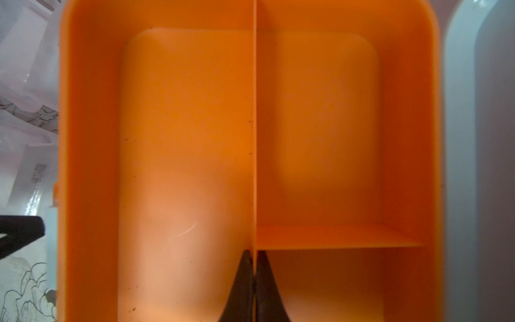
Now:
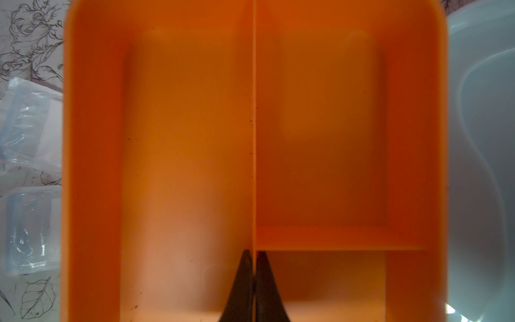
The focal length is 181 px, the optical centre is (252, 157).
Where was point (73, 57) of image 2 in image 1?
moved
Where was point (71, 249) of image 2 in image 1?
moved
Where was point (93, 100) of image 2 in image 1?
moved
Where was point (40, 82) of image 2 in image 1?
out of view
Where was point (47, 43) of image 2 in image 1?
out of view
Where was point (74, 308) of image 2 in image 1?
moved
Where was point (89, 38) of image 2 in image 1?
moved
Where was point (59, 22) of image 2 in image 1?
out of view
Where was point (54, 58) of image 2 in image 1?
out of view
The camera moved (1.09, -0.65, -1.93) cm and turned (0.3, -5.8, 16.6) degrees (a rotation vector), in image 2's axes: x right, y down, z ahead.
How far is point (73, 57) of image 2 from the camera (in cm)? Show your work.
Same point in image 1: it moved, so can't triangulate
Depth by eye ≈ 7.6 cm
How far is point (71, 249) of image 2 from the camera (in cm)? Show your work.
Same point in image 1: it moved, so can't triangulate
Depth by eye ≈ 7.5 cm
